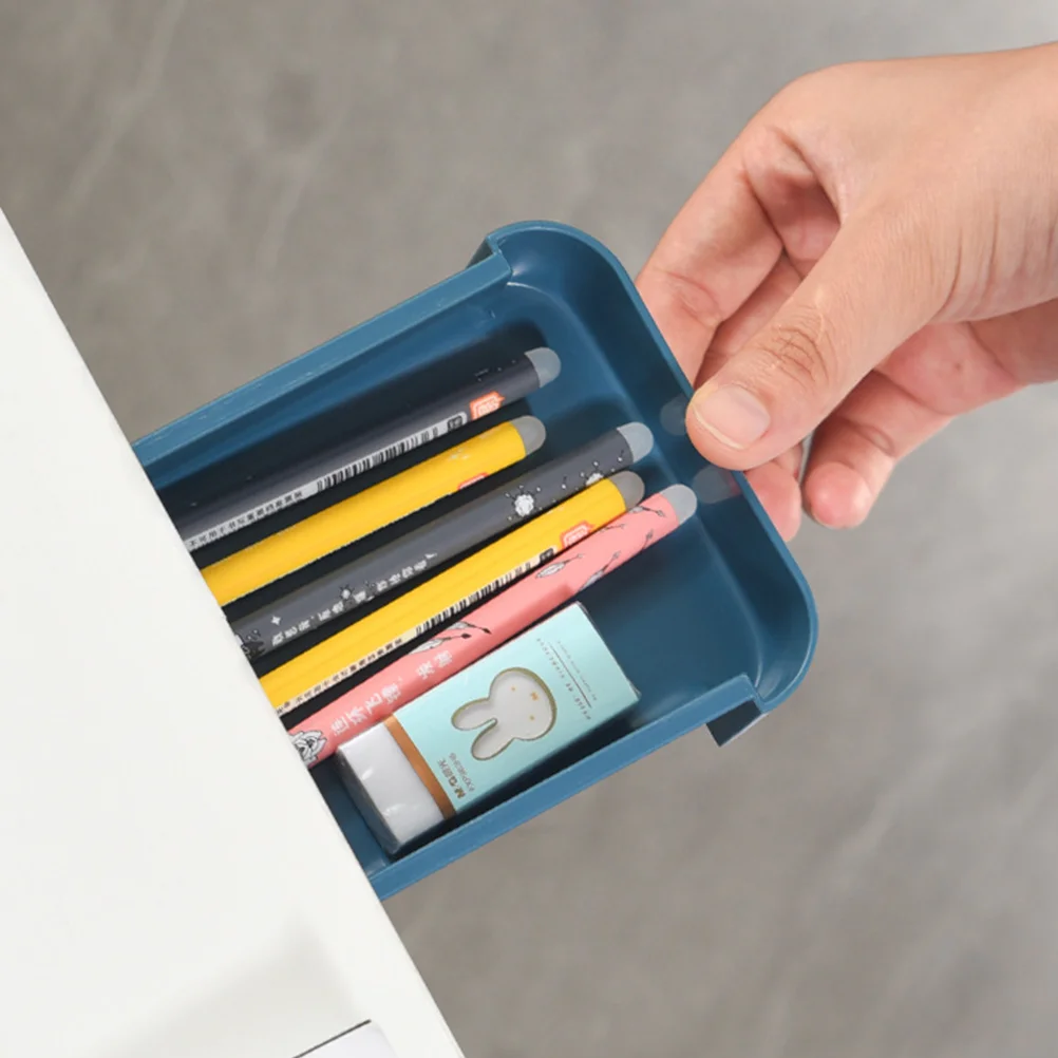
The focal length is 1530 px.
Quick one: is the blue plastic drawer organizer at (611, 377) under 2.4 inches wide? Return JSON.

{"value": false}

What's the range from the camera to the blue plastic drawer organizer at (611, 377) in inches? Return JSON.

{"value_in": 13.5}

